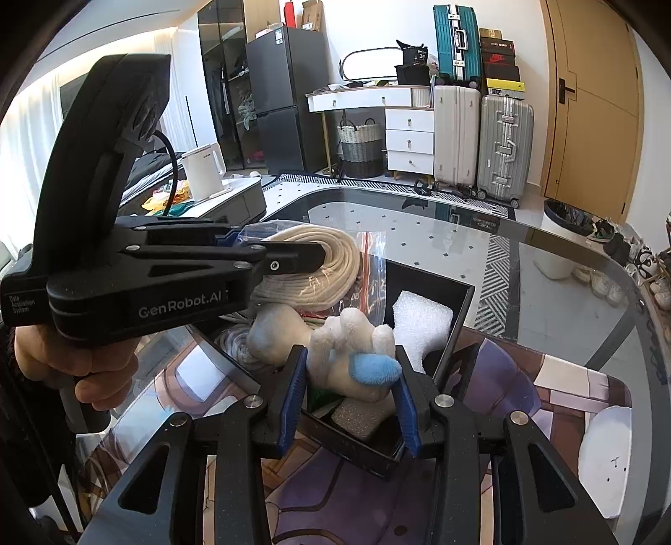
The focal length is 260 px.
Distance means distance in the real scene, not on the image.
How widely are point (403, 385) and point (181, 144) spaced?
12.156 feet

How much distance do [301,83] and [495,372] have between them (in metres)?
2.30

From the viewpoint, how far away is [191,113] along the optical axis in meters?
2.16

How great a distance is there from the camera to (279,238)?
0.488 feet

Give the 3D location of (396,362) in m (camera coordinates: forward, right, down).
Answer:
(0.097, 0.019, 0.028)

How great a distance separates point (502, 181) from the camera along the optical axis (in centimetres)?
132.8

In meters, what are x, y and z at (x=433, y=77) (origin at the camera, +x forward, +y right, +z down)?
(1.172, 0.557, -1.385)

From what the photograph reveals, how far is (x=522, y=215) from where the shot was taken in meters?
1.31

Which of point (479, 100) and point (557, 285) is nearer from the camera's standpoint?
point (557, 285)

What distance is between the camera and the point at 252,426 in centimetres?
6.7

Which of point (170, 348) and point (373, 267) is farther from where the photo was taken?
point (170, 348)

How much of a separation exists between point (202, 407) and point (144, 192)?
170.4 cm

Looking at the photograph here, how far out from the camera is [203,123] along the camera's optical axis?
2.23 meters

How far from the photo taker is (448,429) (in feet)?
0.21

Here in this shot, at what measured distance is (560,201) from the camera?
1.50 metres

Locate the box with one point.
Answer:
(457, 310)

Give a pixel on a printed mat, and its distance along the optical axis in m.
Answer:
(545, 403), 0.148 m

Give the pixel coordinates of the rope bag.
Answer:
[323, 268]

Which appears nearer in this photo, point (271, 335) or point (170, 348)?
point (271, 335)

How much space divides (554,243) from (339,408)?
1.456 ft
